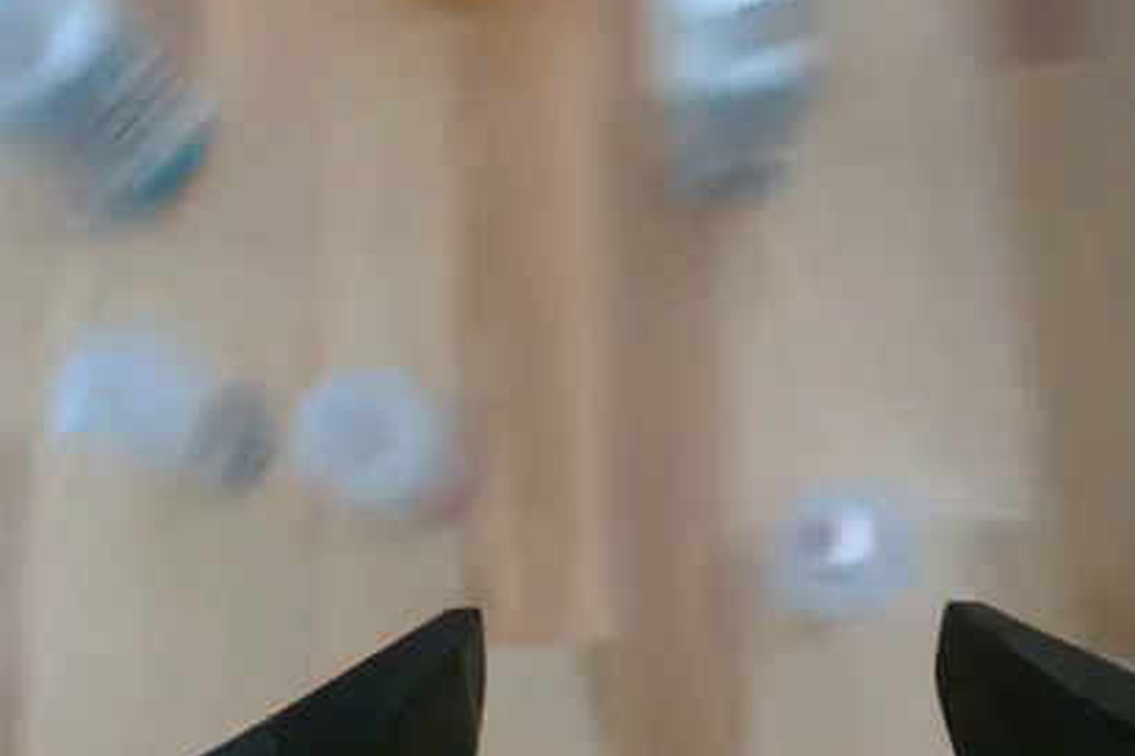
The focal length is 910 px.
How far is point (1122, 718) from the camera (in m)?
0.075
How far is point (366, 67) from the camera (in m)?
0.298
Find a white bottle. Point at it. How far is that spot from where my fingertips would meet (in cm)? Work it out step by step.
Where the fingertips would meet: pixel (712, 652), depth ≈ 10.9 cm
White bottle: pixel (142, 405), depth ≈ 22.0 cm
Ahead = object depth - fingertip depth = 22.0 - 10.9 = 11.1 cm
Right of the fingertips ≈ -12.8 cm
Down from the fingertips ≈ -4.1 cm
Total distance = √(ahead² + right² + down²) = √(11.1² + (-12.8)² + (-4.1)²) = 17.4 cm
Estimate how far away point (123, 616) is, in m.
0.271
